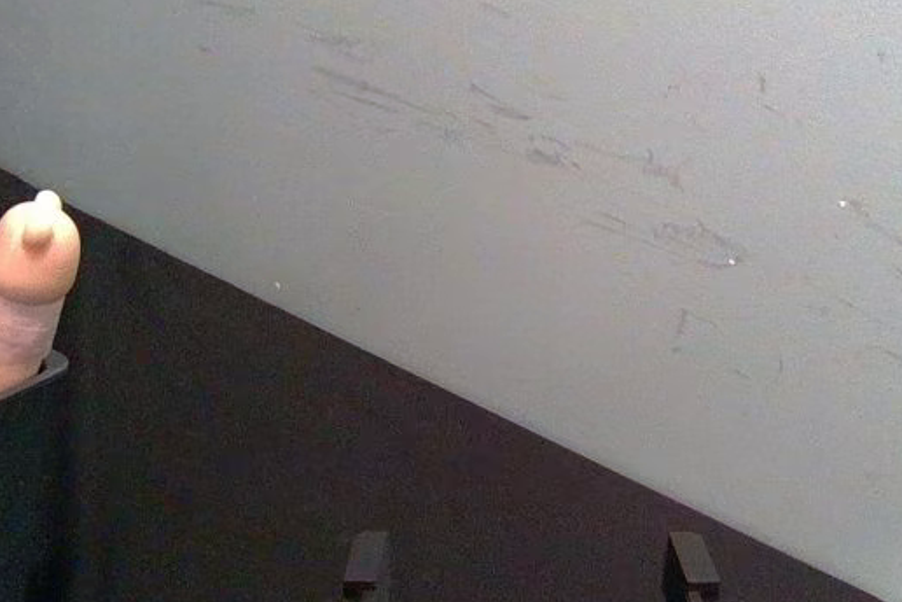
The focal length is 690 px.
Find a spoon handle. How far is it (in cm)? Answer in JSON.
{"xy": [23, 294], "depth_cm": 14.3}
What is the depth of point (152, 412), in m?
0.346
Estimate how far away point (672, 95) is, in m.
0.362
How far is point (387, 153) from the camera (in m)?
0.420
